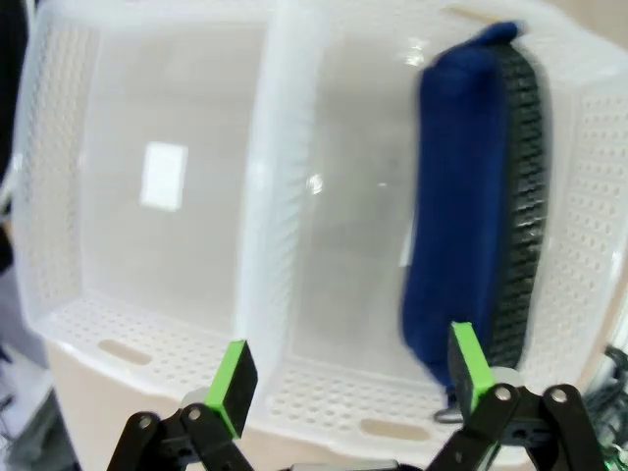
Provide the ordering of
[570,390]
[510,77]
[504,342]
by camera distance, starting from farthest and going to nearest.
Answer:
1. [504,342]
2. [510,77]
3. [570,390]

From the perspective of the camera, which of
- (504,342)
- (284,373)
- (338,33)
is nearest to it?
(504,342)

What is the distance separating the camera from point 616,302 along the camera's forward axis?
22.7 cm

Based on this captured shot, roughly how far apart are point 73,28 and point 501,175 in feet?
1.081

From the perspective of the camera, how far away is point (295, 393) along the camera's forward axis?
9.80 inches

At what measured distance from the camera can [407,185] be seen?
23.6cm

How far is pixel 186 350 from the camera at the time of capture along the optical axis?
0.867 feet

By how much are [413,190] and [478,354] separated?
14.8 centimetres

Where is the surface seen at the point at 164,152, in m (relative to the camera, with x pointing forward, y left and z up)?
(0.257, 0.119, 0.070)

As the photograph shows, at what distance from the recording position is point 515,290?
14.6 cm

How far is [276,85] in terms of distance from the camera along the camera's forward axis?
6.57 inches

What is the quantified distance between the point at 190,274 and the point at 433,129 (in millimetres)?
212

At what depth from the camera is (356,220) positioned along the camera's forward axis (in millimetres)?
247

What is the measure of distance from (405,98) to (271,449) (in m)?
0.336

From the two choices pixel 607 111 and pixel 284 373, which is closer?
pixel 607 111

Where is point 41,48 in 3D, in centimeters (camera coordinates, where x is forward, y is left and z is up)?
(18.9, 21.6, 15.2)

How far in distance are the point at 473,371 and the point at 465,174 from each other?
0.379 feet

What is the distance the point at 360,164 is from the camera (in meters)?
0.238

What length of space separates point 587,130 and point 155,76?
12.87 inches

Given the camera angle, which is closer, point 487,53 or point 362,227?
point 487,53

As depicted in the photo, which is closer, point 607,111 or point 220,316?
point 607,111

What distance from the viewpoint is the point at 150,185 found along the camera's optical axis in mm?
265

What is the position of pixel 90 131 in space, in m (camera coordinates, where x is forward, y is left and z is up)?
(0.263, 0.200, 0.097)
